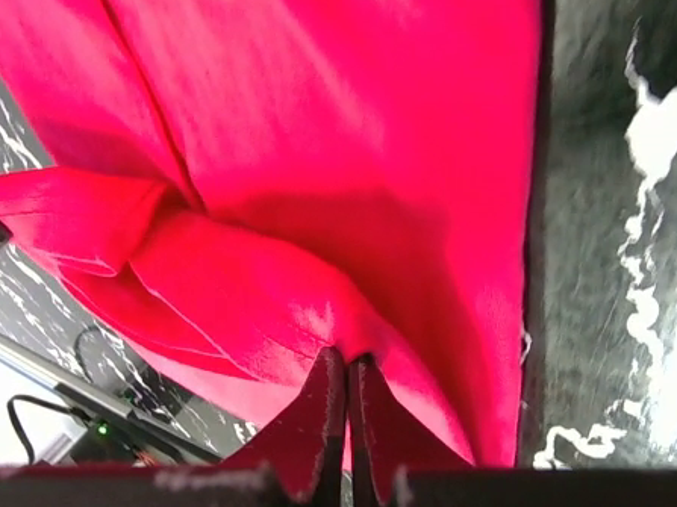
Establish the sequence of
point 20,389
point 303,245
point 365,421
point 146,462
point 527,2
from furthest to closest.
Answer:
1. point 20,389
2. point 146,462
3. point 303,245
4. point 527,2
5. point 365,421

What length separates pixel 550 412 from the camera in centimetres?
20.3

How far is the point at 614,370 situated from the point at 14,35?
230mm

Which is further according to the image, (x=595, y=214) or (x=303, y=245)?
(x=303, y=245)

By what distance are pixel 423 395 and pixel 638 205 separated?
8.0 cm

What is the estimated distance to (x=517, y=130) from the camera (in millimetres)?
133

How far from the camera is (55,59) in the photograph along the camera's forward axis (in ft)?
0.688

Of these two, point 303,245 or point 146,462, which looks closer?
point 303,245

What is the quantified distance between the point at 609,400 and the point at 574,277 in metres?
0.052

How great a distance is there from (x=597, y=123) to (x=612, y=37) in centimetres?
1.9

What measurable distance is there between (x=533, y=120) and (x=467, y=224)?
0.035m

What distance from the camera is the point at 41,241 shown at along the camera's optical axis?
8.61 inches

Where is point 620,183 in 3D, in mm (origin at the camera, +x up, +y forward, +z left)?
(16, 133, -64)

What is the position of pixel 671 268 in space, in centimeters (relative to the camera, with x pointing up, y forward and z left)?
(-0.4, 13.9, -8.0)

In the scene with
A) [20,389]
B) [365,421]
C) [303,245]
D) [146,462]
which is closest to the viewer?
[365,421]

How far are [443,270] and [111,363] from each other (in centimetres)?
39.4

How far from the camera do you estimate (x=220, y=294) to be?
18.2 centimetres

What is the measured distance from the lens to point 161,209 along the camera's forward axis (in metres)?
0.217

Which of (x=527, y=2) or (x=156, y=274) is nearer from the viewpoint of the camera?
(x=527, y=2)

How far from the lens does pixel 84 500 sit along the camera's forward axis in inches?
1.29

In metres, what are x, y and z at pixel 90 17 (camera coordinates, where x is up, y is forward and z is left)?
(0.071, 0.183, 0.075)

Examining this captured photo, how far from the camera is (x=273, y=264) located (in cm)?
17.7

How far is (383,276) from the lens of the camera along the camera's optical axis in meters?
0.188
